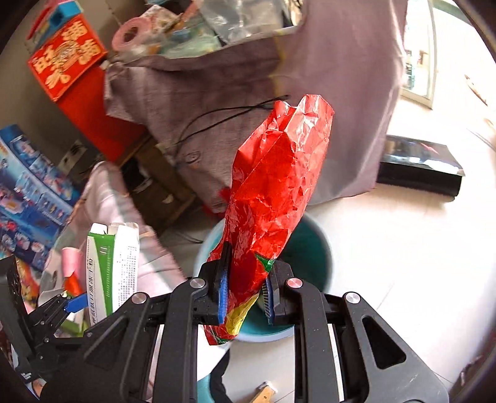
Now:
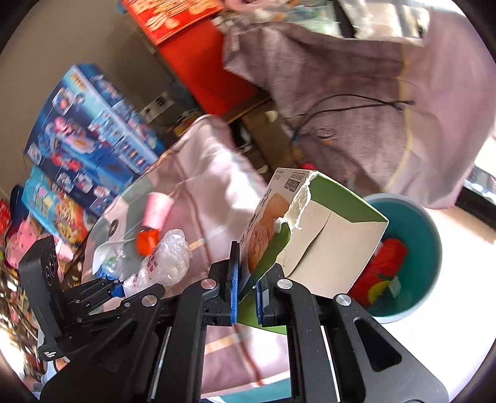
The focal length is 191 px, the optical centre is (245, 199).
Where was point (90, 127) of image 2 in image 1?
[16, 189]
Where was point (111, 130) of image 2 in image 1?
[32, 189]
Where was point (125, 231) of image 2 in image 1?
[62, 280]
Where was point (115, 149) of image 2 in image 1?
[38, 206]
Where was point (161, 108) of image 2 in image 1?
[76, 157]
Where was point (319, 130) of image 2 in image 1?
[187, 155]
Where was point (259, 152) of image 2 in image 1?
[159, 184]
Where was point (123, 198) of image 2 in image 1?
[56, 250]
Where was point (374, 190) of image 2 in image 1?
hidden
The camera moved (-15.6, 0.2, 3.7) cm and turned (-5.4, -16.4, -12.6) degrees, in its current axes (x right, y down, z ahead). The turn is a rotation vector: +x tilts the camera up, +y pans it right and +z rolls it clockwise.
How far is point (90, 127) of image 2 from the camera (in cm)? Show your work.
In image 1: (16, 189)
Lens distortion: too large to triangulate
Depth by eye ≈ 43.0 cm
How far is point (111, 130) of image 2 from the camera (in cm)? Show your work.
In image 1: (32, 189)
Lens distortion: too large to triangulate
Depth by eye ≈ 47.4 cm
